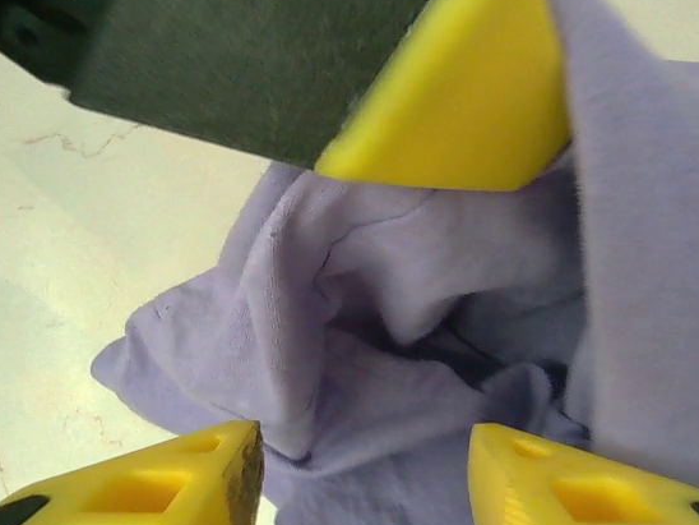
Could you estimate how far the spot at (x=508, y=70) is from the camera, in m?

0.061 m

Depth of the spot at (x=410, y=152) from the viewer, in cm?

6.3 cm

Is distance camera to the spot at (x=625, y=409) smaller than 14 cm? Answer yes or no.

yes

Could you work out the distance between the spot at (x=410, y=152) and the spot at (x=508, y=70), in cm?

1.5 cm

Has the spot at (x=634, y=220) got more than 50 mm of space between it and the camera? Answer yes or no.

yes

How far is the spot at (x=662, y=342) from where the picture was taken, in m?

0.072 m

